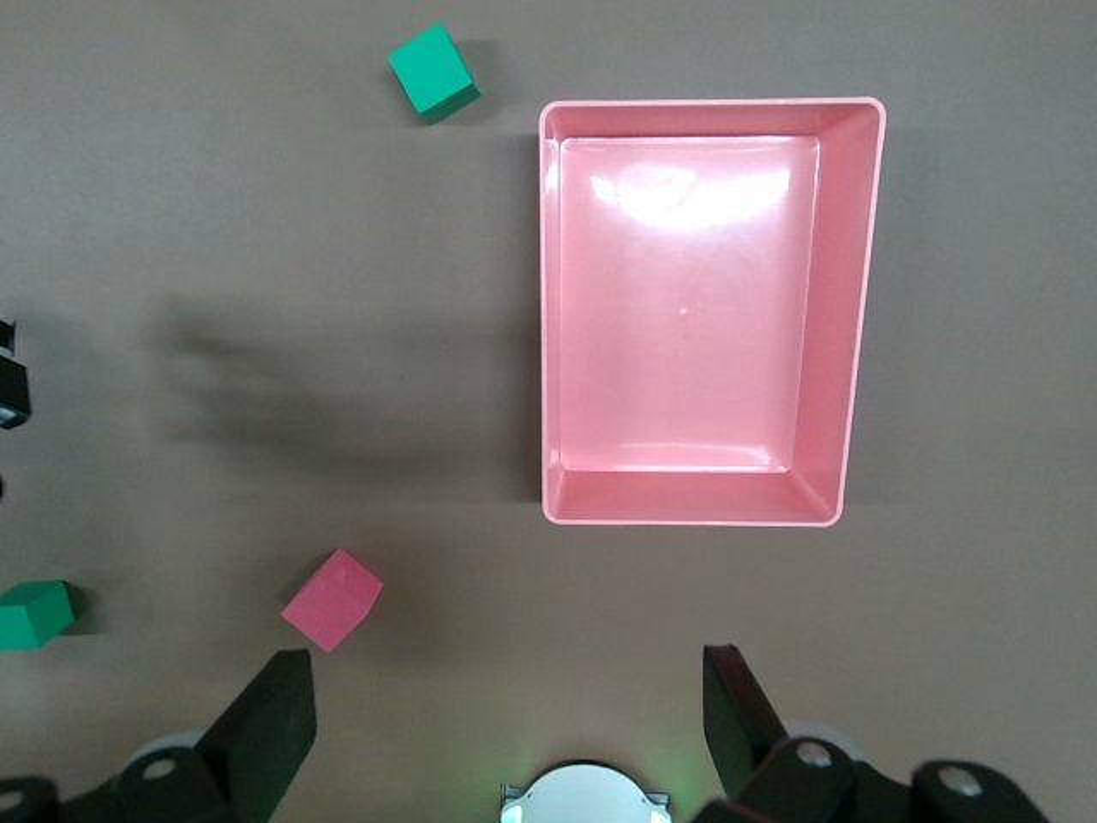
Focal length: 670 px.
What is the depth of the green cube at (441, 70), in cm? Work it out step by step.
Real size ≈ 5.0 cm
Edges: (405, 90), (462, 59)
Size in the image = √((462 − 405)² + (90 − 59)²) = 65 px
Depth = focal length × real size / size in the image = 670 × 5.0 / 65 = 51.5 cm
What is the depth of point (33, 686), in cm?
74.0
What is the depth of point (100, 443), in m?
0.656
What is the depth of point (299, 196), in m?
0.584
